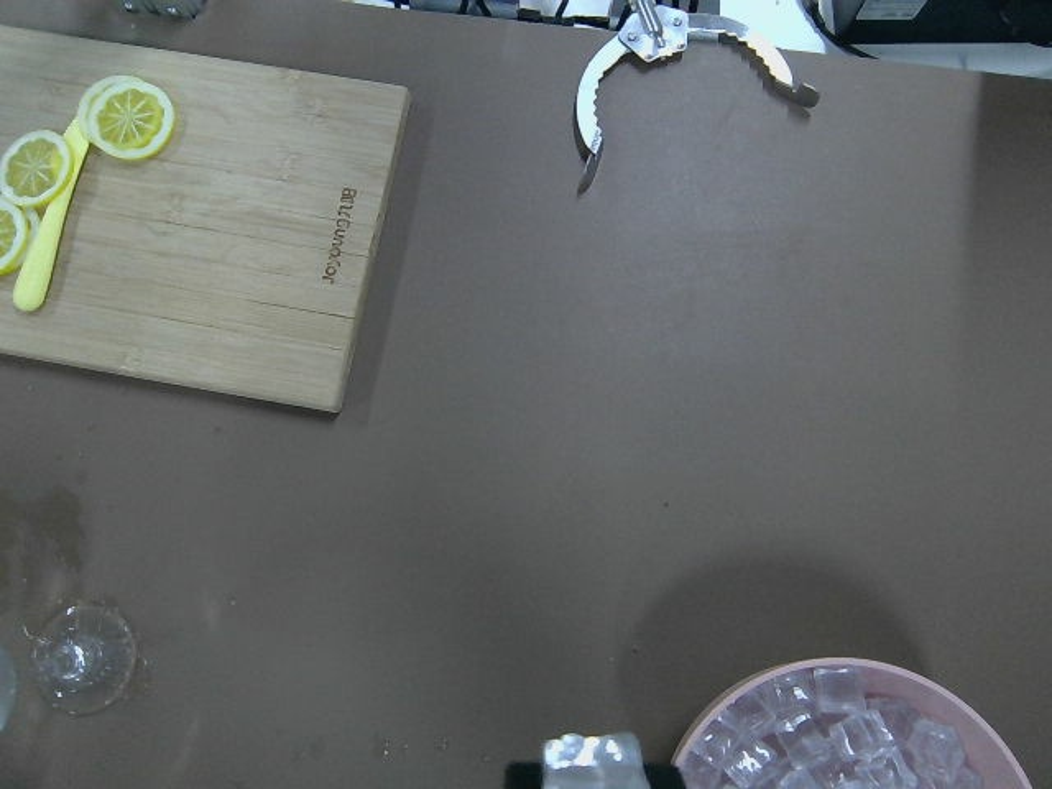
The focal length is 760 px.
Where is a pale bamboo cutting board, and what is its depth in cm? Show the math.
Pixel: (216, 198)
Edges: (155, 378), (205, 58)
Span in pixels = √((205 - 155)² + (378 - 58)²) = 324 px
Actual span ≈ 23.9 cm
Distance from the camera = focal length × actual span / span in pixels = 760 × 23.9 / 324 = 56.1 cm
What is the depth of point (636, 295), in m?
0.531
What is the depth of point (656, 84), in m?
0.558
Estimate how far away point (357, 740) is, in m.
0.483
